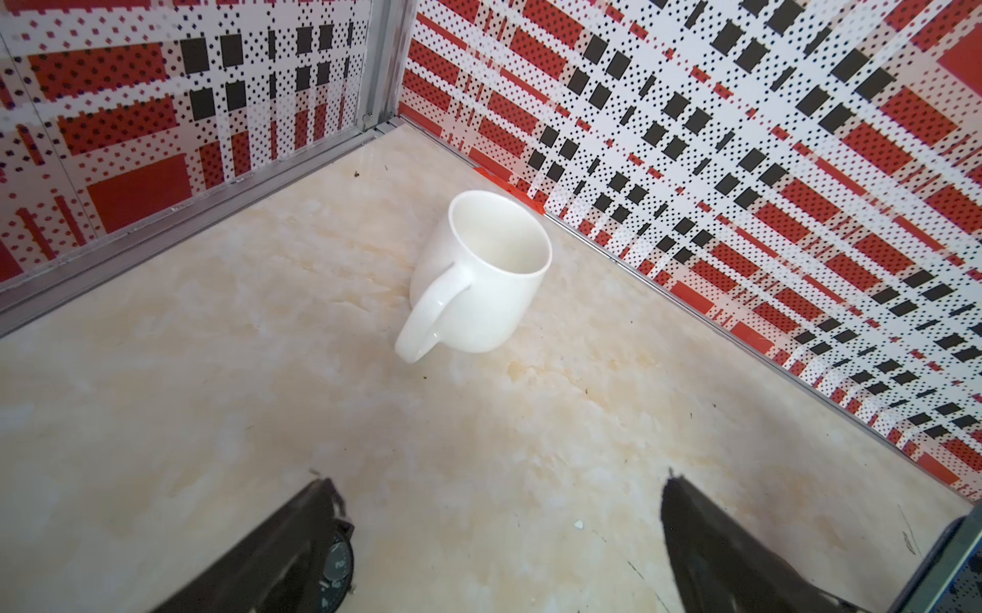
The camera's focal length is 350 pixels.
[request] What side-to-side motion aligns the claw with the white mug at pixel (x=475, y=313)?
[reply] About 1.3 centimetres to the left, I think.
[request] What is the depth gap between the gripper fingertips and the white mug at pixel (x=475, y=313), along the approach direction only?
[reply] Roughly 14.5 centimetres.
